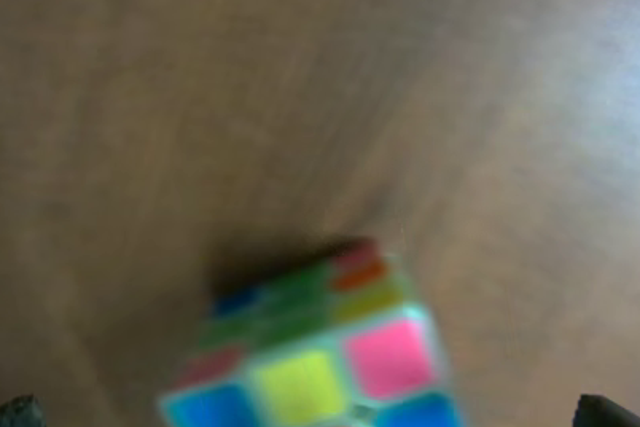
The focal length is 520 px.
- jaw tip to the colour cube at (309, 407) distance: 1.0 centimeters
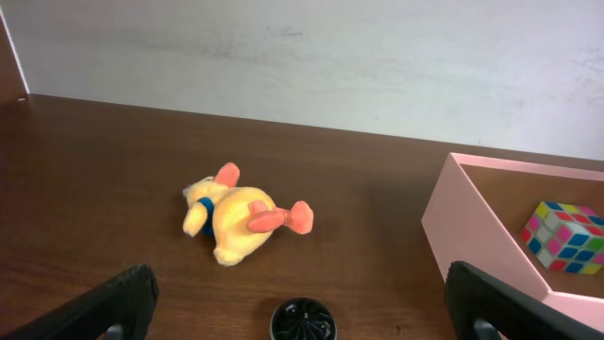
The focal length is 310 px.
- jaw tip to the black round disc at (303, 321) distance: 16.7 centimeters
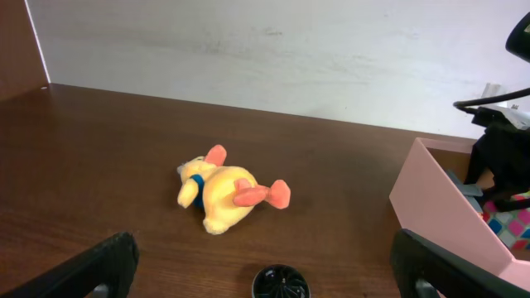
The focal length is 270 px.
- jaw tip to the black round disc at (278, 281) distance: 17.1 centimeters
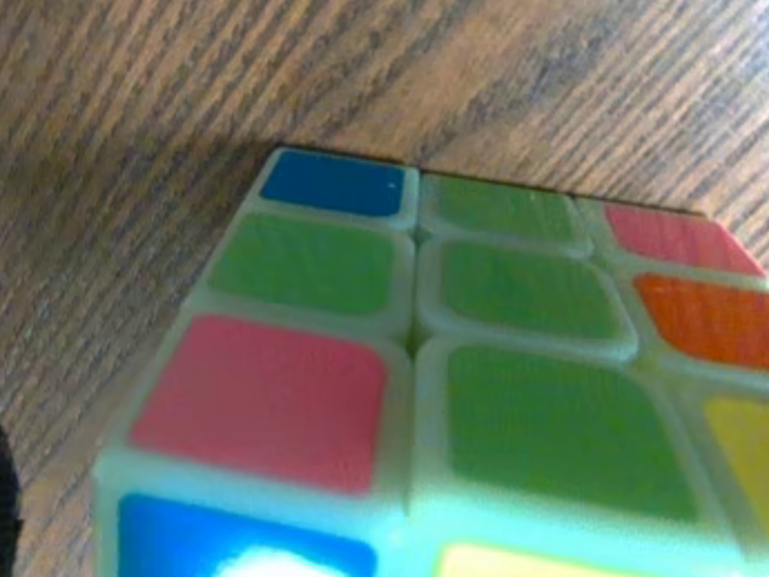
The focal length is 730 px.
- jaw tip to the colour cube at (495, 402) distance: 5.0 centimeters
